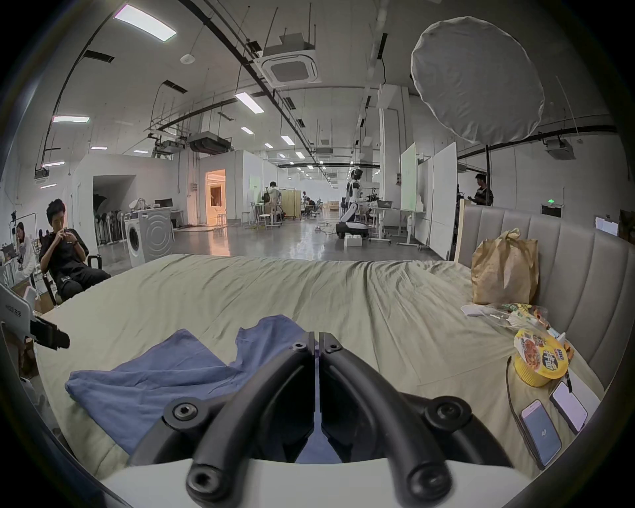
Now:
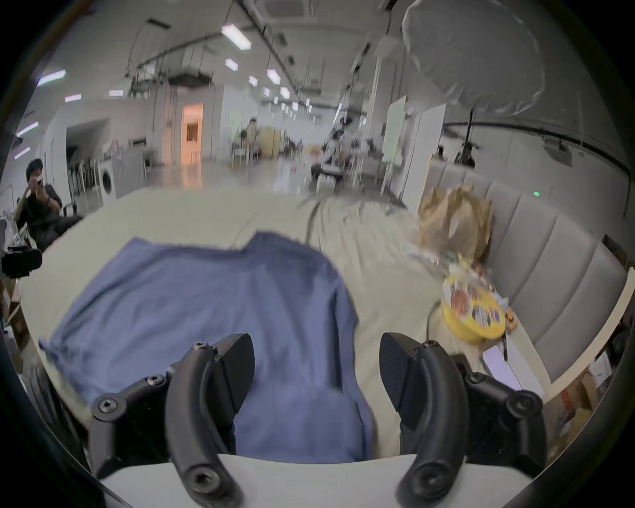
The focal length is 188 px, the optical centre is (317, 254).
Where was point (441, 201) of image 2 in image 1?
[492, 252]
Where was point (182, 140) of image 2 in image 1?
[206, 203]
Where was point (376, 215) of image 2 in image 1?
[424, 275]
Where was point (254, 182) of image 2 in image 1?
[281, 245]
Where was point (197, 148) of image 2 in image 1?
[222, 211]
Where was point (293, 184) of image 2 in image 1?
[317, 242]
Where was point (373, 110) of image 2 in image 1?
[385, 161]
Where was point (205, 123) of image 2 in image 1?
[228, 187]
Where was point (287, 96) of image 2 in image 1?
[302, 157]
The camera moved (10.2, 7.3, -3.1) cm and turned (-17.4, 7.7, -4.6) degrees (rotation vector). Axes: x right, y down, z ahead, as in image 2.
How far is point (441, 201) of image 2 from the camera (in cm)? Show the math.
Match in image 1: (492, 252)
Lens distortion: too large to triangulate
Depth by eye ≈ 56.1 cm
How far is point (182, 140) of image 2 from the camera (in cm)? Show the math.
Match in image 1: (206, 203)
Lens distortion: too large to triangulate
Depth by eye ≈ 496.0 cm
